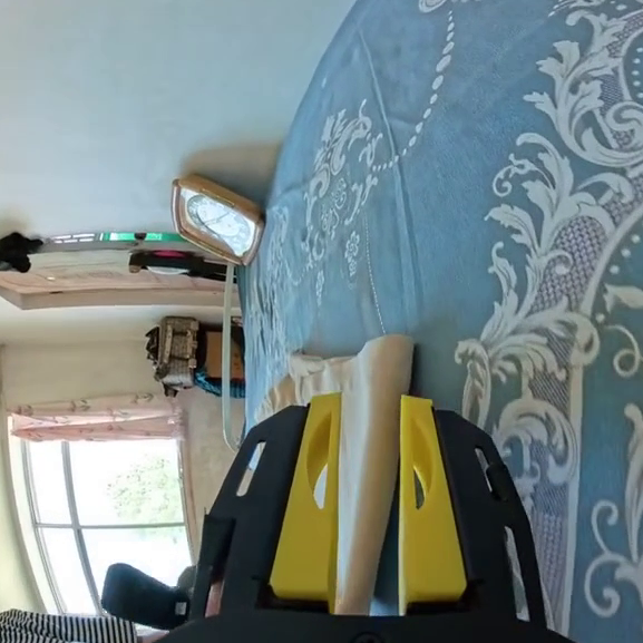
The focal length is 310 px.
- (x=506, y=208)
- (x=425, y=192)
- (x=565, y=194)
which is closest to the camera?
(x=565, y=194)

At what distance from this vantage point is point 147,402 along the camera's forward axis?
8.869 ft

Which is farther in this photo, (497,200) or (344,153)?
(344,153)

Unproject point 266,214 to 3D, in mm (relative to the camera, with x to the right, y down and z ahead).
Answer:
(-168, -330, 962)

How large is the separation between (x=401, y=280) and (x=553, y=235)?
12.6 centimetres

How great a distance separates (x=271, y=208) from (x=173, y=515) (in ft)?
10.545

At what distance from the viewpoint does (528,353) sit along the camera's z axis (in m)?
0.120

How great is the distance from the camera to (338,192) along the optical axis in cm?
40.3

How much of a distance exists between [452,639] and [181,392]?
10.486 ft

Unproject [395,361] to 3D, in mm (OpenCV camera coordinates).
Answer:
(47, 24, 195)

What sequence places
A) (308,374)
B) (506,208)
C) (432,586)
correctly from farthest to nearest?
(308,374) → (506,208) → (432,586)

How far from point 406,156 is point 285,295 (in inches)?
16.57

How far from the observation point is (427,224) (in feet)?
0.695

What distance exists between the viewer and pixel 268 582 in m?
0.051

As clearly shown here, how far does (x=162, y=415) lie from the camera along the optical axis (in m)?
2.715

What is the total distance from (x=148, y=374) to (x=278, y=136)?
2730 mm

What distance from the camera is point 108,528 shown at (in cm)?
243.8

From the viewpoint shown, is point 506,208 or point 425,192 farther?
point 425,192

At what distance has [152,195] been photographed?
101.5 centimetres

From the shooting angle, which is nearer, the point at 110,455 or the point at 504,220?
the point at 504,220

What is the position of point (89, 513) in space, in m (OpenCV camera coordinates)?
(-2.557, 1.763, 2.414)

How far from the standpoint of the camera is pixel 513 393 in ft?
0.409

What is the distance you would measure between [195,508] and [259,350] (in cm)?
268.7
